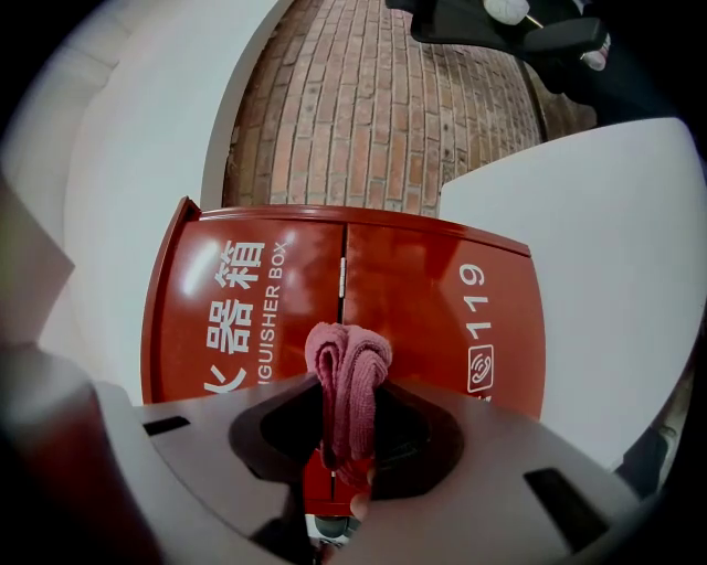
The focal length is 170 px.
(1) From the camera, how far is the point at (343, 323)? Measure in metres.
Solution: 0.138 m
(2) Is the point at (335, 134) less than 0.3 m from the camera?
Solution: no
